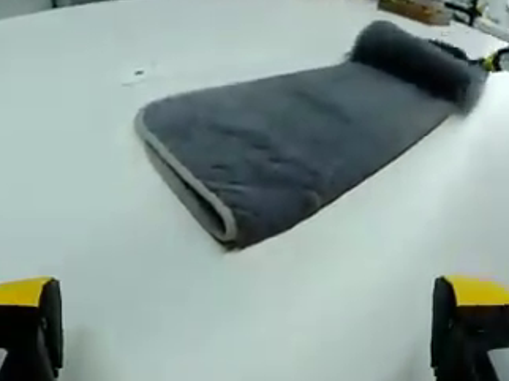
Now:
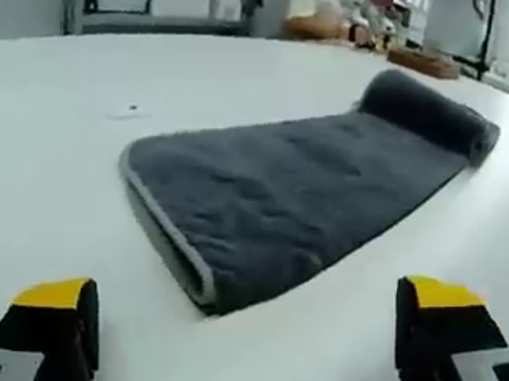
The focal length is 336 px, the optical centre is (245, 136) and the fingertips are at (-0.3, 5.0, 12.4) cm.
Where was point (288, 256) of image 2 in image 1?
[295, 197]
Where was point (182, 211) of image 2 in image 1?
[200, 163]
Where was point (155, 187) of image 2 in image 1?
[172, 144]
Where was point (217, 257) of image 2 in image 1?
[236, 200]
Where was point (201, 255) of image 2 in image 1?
[221, 199]
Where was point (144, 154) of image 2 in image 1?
[157, 115]
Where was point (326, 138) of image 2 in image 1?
[322, 89]
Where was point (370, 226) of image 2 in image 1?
[365, 168]
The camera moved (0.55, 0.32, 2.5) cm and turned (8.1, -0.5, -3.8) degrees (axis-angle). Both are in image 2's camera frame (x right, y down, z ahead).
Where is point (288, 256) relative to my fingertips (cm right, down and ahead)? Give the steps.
In image 1: (295, 197)
Lens distortion: small
Without the rotation = (295, 197) rotated by (-8.1, 0.5, 3.8) degrees = (294, 251)
Shift in x = 294 - 288 = 6 px, too small to triangulate
Depth ≈ 16.5 cm
Right of the camera ≈ 2.2 cm
Down from the camera ≈ 6.2 cm
From the fingertips = (right, down, depth) - fingertips = (2.2, 6.2, 16.5) - (-0.3, 5.0, 12.4) = (2.5, 1.2, 4.1) cm
Between the fingers? no
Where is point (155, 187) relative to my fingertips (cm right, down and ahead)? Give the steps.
In image 1: (172, 144)
Lens distortion: too large to triangulate
Depth ≈ 21.0 cm
Right of the camera ≈ -5.8 cm
Down from the camera ≈ 3.3 cm
From the fingertips = (right, down, depth) - fingertips = (-5.8, 3.3, 21.0) - (-0.3, 5.0, 12.4) = (-5.5, -1.7, 8.6) cm
Between the fingers? no
